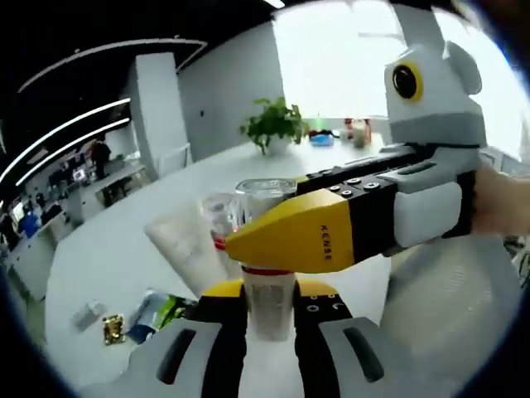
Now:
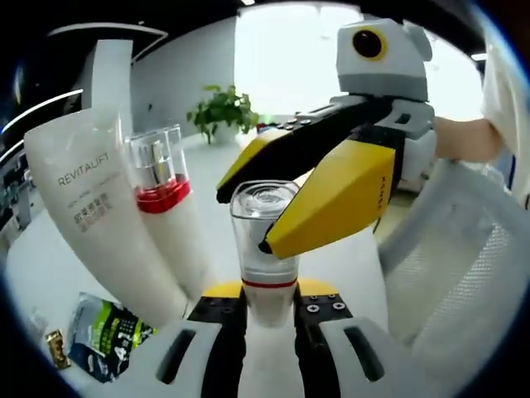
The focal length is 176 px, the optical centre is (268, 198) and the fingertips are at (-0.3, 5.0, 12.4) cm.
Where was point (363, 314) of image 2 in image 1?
[362, 315]
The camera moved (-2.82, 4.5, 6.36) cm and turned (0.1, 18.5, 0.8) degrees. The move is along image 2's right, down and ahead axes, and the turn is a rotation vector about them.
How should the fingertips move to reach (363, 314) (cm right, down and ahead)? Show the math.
In image 1: (362, 315)
Lens distortion: too large to triangulate
Estimated depth ≈ 13.2 cm
Right of the camera ≈ 9.7 cm
Down from the camera ≈ 11.9 cm
Offset = (right, down, depth) - fingertips = (9.7, 11.9, 13.2) - (-0.3, 5.0, 12.4) = (10.0, 6.9, 0.8) cm
Between the fingers? no
